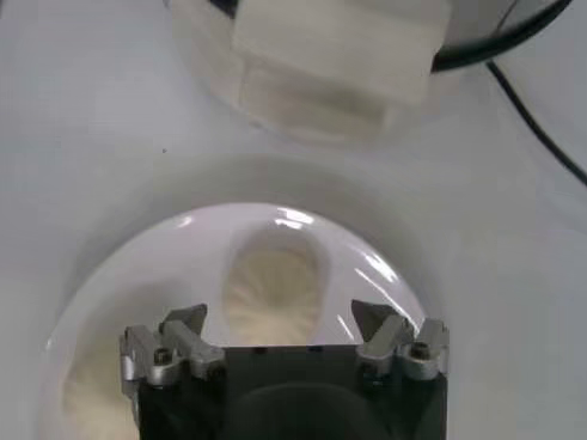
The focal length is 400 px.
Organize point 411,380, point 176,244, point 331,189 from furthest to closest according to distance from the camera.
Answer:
point 331,189, point 176,244, point 411,380

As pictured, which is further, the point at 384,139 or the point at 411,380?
the point at 384,139

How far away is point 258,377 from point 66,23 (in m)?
0.358

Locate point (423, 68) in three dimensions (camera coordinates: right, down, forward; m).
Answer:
(0.053, -0.061, 0.164)

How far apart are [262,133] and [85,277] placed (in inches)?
7.68

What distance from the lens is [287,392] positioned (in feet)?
0.457

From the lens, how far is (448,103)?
38.9 centimetres

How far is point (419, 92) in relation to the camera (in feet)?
0.543

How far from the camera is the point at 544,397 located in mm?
361

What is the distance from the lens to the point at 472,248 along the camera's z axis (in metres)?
0.371

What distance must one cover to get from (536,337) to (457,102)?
0.231 m

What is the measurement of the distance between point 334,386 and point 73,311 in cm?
22.9

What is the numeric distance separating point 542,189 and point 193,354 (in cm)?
37.5

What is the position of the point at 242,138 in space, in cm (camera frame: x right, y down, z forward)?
(-4.6, -7.3, 35.1)

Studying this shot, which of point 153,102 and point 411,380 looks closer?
point 411,380

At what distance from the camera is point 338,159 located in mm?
363

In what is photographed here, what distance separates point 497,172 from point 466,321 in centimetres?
14.3

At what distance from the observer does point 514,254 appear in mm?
377

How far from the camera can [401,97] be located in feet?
0.543

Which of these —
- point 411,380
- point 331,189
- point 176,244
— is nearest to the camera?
point 411,380

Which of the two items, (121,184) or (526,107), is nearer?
(121,184)

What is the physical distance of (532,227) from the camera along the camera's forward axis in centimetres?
38.3

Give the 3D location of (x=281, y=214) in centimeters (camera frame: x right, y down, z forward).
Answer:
(-1.0, -0.4, 32.0)
